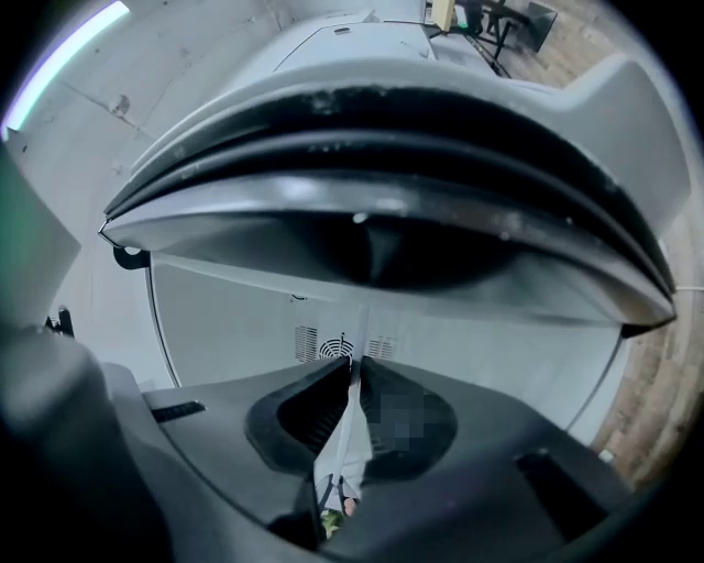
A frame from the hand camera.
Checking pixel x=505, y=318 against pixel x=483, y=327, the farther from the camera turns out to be pixel x=483, y=327.
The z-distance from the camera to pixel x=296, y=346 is 32 centimeters.
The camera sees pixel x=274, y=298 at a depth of 29 centimeters.
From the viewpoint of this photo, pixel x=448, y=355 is 26 centimeters away.
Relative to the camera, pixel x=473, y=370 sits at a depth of 23 centimeters.
